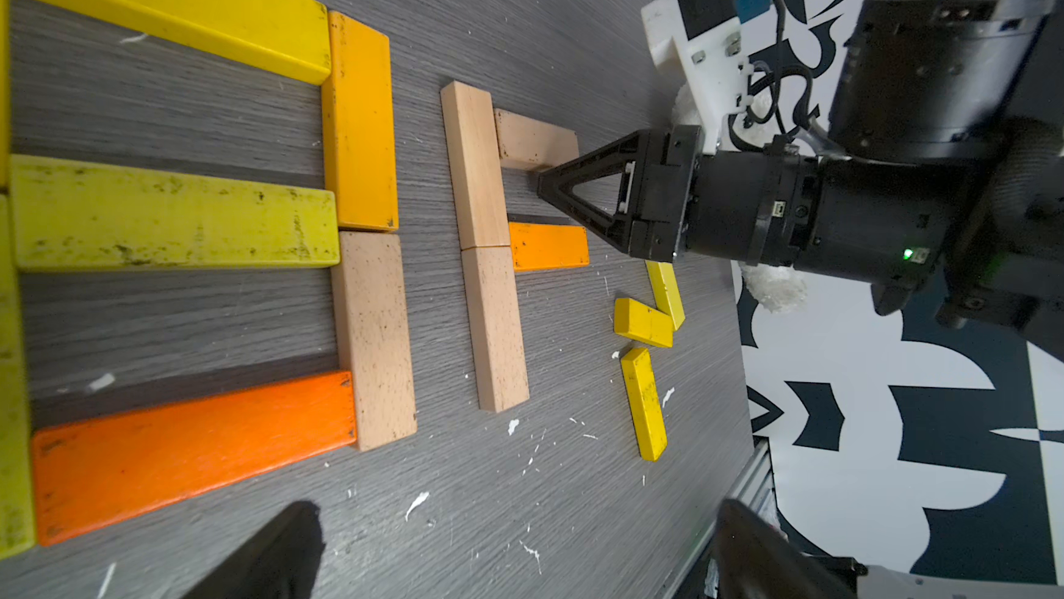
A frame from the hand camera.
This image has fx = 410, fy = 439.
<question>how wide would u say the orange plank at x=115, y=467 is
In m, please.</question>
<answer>0.029</answer>
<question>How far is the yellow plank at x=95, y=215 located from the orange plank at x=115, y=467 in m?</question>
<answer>0.070</answer>
